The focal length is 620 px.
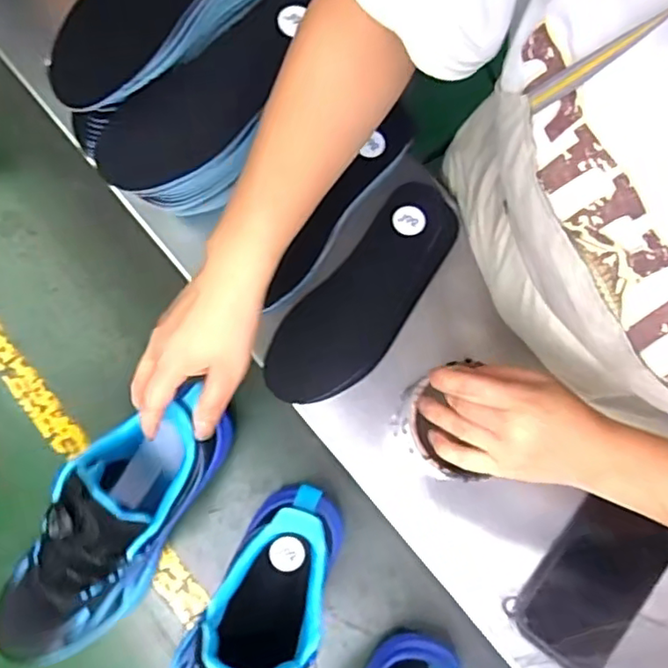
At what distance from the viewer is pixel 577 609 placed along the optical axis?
1.685ft

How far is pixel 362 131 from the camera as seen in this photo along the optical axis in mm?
369

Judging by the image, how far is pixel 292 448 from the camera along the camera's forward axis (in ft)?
1.855

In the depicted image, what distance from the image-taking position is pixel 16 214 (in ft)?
1.997

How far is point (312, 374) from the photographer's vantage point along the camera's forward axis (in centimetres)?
53.9

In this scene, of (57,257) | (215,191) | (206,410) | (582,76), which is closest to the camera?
(582,76)

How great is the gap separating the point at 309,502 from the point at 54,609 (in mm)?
225

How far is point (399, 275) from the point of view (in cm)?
56.0

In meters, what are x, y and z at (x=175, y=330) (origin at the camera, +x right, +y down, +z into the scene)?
(-0.102, -0.002, 0.396)

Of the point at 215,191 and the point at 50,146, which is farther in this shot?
the point at 50,146

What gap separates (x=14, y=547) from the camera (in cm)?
55.7

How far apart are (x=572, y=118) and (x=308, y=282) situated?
12.91 inches

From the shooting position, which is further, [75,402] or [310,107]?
[75,402]

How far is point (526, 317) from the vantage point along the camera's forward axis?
0.483 m

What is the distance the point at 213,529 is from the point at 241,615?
0.080 meters

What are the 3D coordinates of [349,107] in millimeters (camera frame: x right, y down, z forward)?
(9, -131, 355)

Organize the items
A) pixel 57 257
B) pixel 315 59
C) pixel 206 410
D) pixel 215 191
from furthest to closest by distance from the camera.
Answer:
pixel 57 257
pixel 215 191
pixel 206 410
pixel 315 59

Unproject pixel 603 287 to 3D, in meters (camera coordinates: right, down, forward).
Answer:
(0.122, -0.021, 0.280)

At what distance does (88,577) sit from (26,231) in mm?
337

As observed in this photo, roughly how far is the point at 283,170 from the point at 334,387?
22.8 cm

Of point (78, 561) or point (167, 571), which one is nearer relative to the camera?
point (78, 561)

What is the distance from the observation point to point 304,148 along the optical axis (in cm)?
36.3

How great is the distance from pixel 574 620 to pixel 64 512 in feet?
1.349
